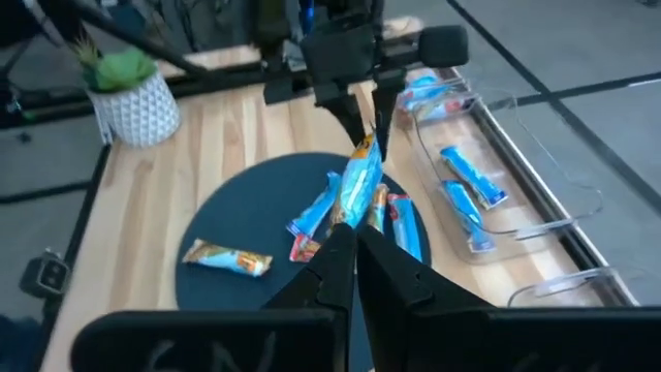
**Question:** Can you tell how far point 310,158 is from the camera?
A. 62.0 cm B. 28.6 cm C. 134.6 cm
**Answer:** A

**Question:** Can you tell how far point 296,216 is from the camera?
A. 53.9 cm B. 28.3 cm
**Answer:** A

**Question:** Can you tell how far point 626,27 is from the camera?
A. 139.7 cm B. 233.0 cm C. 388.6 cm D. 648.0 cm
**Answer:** B

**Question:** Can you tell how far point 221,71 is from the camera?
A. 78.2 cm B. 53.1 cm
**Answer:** A

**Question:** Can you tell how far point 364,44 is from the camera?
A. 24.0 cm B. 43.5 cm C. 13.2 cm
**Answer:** A

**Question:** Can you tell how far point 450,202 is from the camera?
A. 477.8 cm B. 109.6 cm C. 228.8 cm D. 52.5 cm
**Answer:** D

